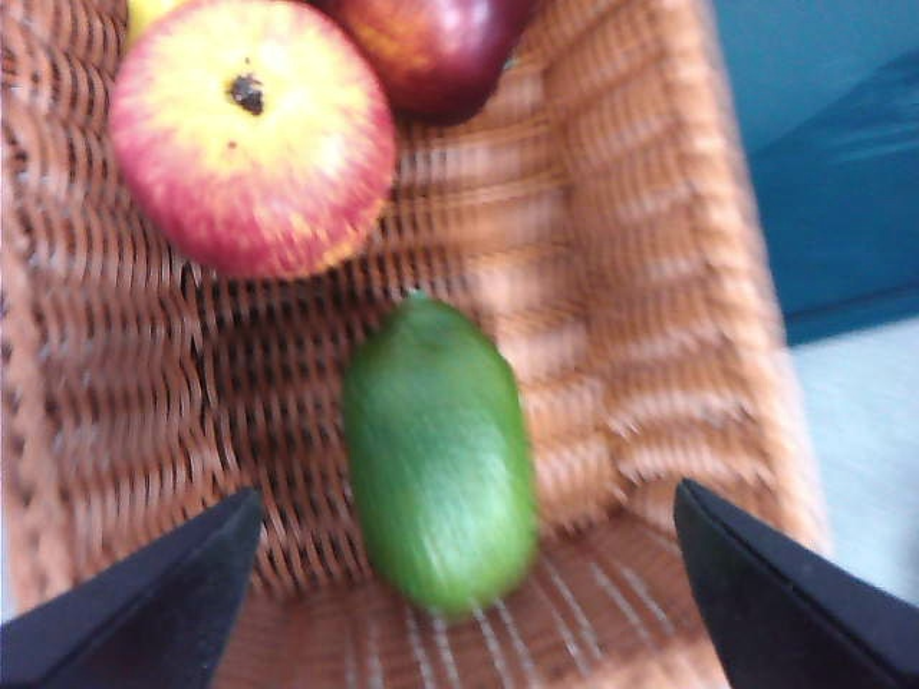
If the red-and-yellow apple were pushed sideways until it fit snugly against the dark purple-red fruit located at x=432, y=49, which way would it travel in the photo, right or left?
Right
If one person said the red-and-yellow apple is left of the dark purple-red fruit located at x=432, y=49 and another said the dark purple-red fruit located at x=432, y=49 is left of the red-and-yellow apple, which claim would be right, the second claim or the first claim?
The first claim
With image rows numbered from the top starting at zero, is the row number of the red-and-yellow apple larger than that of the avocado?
No
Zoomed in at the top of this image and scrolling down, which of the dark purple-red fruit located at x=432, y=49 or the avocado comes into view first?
The dark purple-red fruit
